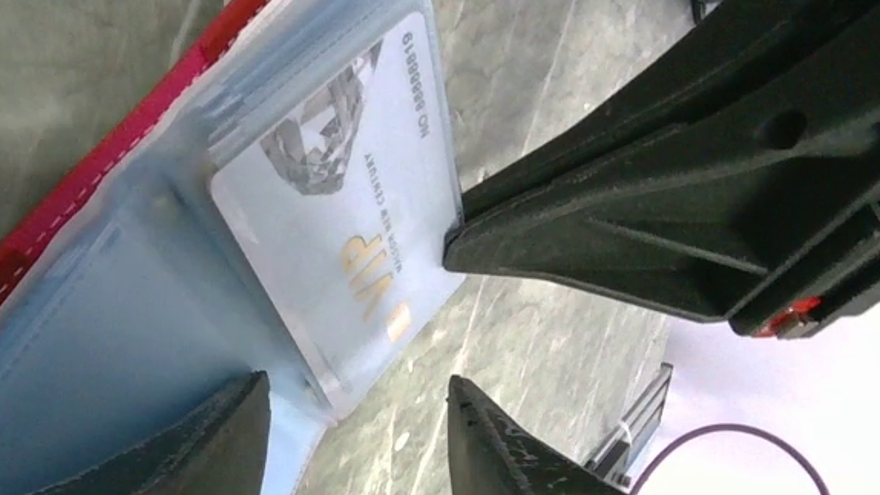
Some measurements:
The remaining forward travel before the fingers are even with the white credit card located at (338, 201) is 2 cm.
